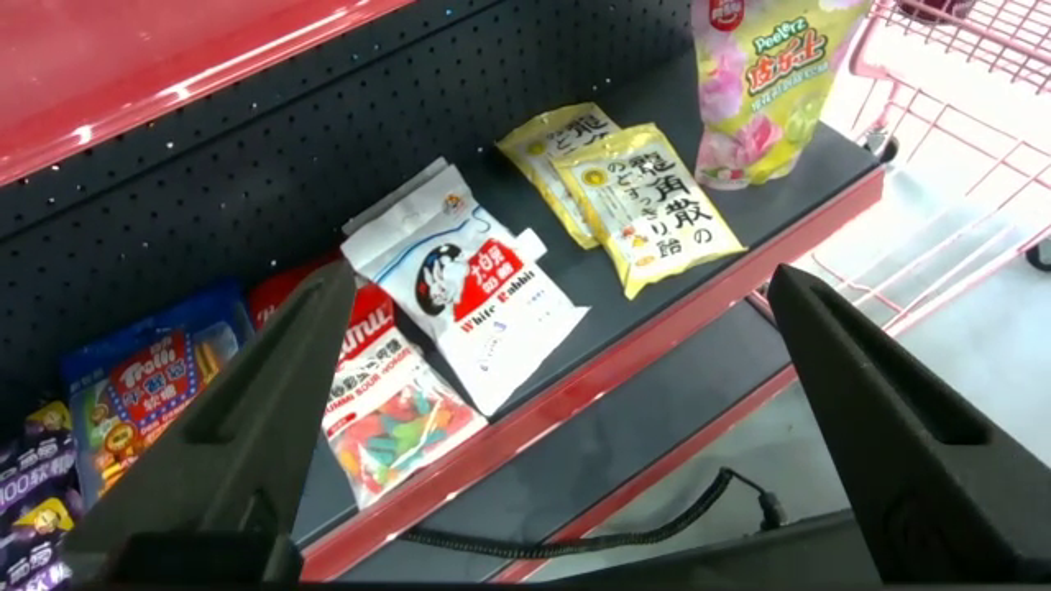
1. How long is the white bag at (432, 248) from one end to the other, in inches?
Best guess, 8.6 in.
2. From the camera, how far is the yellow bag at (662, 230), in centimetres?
It's about 54.4 cm away.
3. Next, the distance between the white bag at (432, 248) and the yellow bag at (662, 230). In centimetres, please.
I get 23.0 cm.
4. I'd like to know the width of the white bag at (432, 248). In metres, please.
Close to 0.123 m.
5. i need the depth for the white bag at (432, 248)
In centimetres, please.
Roughly 53.0 cm from the viewpoint.
